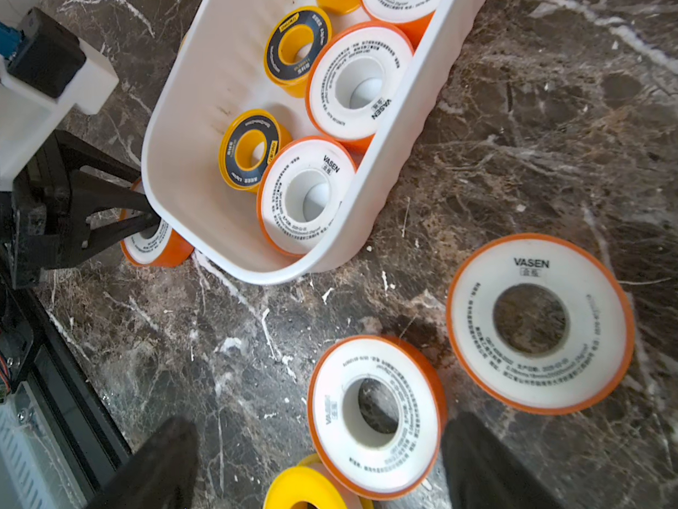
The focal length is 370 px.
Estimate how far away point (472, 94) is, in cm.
21.8
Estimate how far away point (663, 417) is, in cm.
15.6
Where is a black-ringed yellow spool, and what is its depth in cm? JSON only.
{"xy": [300, 36], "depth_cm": 26.6}
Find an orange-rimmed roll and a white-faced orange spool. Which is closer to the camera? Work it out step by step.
Orange-rimmed roll: pixel (382, 464), depth ≈ 18.4 cm
White-faced orange spool: pixel (157, 248), depth ≈ 29.1 cm
Depths: 18.4 < 29.1
Closer: orange-rimmed roll
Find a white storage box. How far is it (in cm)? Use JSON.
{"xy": [219, 84], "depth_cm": 27.2}
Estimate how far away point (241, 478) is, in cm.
24.5
